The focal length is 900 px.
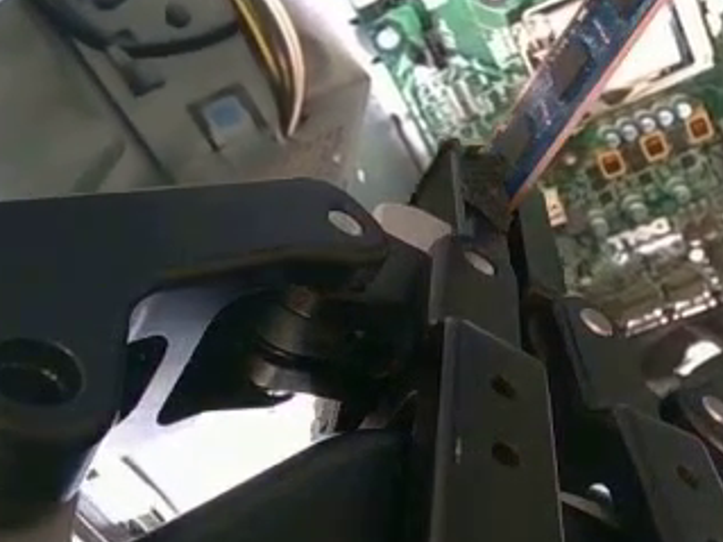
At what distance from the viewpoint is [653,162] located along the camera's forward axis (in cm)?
35.6

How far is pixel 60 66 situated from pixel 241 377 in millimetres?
282

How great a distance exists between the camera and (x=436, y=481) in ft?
0.244

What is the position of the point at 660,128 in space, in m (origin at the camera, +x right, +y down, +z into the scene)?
(0.119, -0.057, 0.345)

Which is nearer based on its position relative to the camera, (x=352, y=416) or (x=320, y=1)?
(x=352, y=416)

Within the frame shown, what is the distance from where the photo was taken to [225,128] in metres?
0.374

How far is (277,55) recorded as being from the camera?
33.9 centimetres

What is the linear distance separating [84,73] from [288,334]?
0.292 meters

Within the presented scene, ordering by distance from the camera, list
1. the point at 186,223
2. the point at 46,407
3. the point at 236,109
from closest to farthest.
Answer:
the point at 46,407, the point at 186,223, the point at 236,109

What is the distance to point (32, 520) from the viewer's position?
0.073m

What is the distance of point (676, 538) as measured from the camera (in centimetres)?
7.7

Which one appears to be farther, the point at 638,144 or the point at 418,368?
the point at 638,144

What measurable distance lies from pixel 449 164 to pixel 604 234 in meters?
0.240

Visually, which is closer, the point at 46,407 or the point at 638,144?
the point at 46,407

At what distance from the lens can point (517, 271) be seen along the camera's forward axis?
13.3cm

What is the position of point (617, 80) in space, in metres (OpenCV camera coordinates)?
(0.098, -0.073, 0.332)

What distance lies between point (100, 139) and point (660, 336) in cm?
22.9

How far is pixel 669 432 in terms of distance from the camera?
0.308 feet

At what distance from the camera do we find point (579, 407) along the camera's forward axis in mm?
102

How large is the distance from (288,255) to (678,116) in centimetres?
28.2

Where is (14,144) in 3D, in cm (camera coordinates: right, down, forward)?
(-11.0, -4.1, 29.7)

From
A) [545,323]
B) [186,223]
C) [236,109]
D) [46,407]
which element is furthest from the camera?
[236,109]
